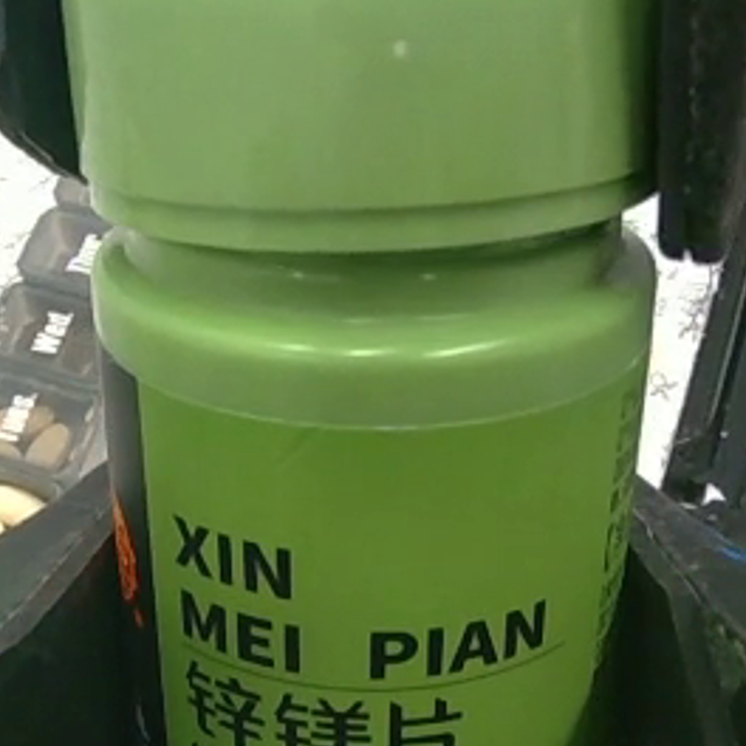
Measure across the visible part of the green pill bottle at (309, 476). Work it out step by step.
Physical span ~ 4.4 cm
Edge pixels: (111, 476), (634, 476)
Span in the image = 634 - 111 = 523 px
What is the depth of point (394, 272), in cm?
7.7
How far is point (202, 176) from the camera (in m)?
0.075
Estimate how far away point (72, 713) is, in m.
0.096
